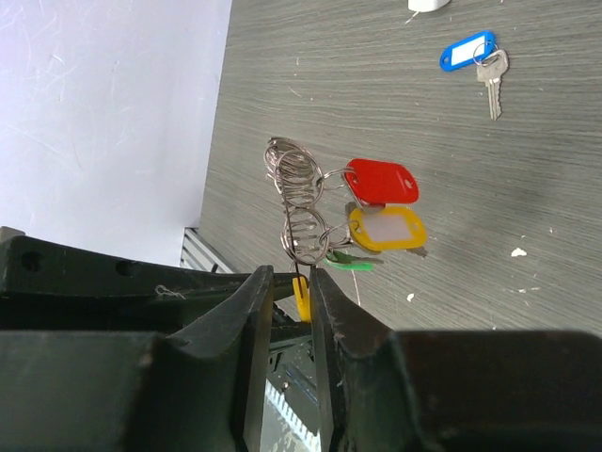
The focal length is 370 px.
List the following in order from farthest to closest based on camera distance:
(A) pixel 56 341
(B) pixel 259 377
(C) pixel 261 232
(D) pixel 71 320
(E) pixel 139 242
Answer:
(E) pixel 139 242, (C) pixel 261 232, (D) pixel 71 320, (B) pixel 259 377, (A) pixel 56 341

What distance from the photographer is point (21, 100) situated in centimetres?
58.4

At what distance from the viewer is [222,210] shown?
678mm

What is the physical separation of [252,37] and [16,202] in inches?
19.17

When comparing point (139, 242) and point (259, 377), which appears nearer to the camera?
point (259, 377)

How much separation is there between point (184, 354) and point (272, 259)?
1.647 ft

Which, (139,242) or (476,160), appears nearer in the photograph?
(476,160)

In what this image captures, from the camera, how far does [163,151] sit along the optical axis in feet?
2.398

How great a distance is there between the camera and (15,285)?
0.124m

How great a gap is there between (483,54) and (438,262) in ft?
0.572

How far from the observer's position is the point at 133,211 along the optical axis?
0.736m

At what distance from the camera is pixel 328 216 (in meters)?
0.445

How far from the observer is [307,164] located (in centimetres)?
15.7

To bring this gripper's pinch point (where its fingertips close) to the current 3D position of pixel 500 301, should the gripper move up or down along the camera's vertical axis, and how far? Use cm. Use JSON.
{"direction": "down", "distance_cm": 3.8}

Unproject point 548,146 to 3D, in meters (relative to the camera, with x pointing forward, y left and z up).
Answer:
(0.260, -0.180, 0.060)

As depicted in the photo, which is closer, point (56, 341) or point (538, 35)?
point (56, 341)

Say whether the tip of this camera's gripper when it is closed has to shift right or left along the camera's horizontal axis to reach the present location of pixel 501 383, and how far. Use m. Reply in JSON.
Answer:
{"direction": "right", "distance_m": 0.020}

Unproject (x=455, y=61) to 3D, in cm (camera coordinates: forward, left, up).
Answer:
(31.3, -13.6, 14.4)

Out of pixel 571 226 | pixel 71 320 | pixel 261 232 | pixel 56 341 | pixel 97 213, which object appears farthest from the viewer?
pixel 97 213

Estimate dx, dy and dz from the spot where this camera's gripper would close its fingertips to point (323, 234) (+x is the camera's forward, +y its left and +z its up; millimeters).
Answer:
(12, -14, 16)

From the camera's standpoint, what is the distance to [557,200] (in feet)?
0.838

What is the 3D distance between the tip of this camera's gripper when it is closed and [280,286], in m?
0.020

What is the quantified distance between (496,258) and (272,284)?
226mm

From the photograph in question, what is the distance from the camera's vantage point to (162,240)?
793 mm

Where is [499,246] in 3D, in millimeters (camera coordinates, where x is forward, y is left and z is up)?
(286, -159, -12)

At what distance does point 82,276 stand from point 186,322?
4.9cm
